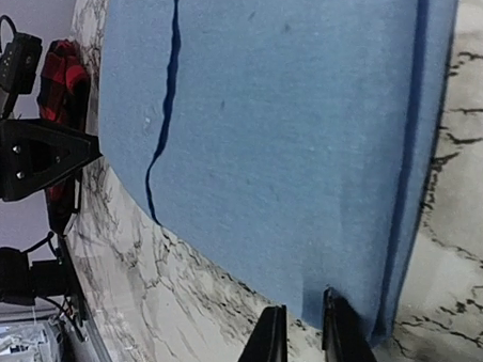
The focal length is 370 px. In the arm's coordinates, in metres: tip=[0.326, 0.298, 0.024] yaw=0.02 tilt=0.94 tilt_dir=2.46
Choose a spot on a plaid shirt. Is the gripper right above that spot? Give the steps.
Plaid shirt: at (64, 79)
Where the gripper would land: (319, 314)
Gap right in the image ~ -0.402 m
Gap up in the image ~ 0.150 m
Image right, in the arm's axes = (cos(yaw), sin(yaw)) = (cos(0.02), sin(0.02)) = (1.000, 0.020)
Image up, in the arm's axes = (-sin(yaw), cos(yaw)) = (-0.020, 1.000)
Move = gap right * image right + gap up * image up = -0.402 * (1.000, 0.020) + 0.150 * (-0.020, 1.000) = (-0.405, 0.142) m
New position = tip + move = (0.326, 0.298) + (-0.405, 0.142) = (-0.079, 0.440) m
Distance to move = sqrt((-0.405)**2 + 0.142**2) = 0.429 m
Lined up (within 0.02 m)? 0.429 >= 0.02, so no
